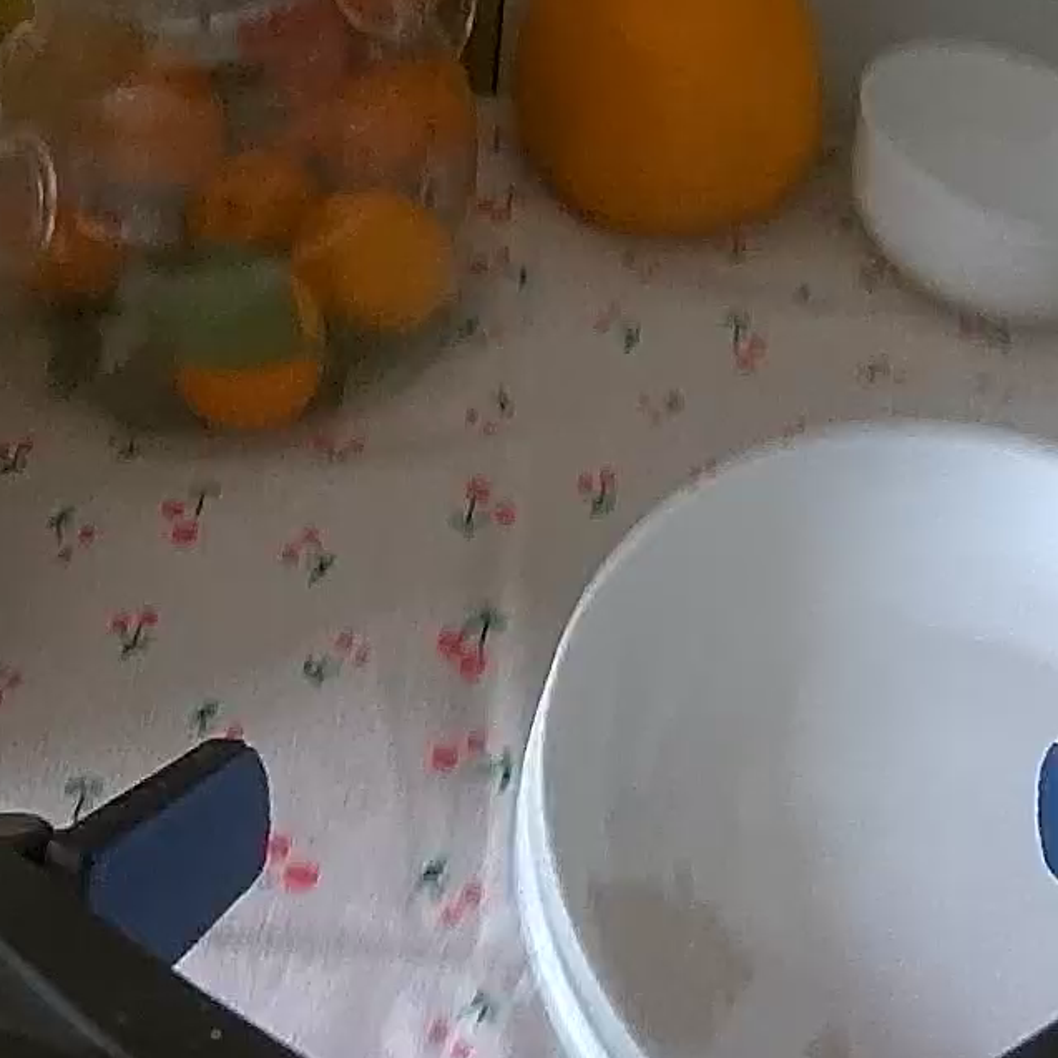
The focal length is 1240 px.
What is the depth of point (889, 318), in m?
0.381
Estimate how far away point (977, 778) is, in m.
0.263
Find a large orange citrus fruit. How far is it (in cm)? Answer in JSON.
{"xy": [666, 55], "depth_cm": 33.9}
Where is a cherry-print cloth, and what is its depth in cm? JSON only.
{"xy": [352, 595], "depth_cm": 27.8}
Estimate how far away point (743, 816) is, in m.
0.248
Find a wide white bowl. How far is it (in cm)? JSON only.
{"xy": [814, 685], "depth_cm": 26.9}
